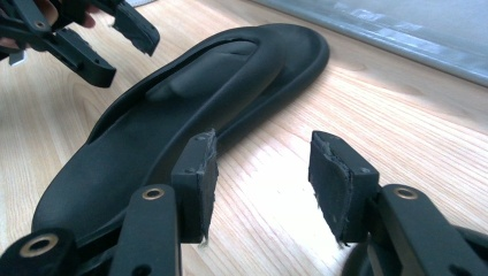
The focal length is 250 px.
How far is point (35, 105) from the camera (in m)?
0.299
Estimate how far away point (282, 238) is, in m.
0.161
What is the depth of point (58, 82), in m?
0.319
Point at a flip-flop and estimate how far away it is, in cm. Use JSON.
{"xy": [248, 69], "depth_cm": 17.3}
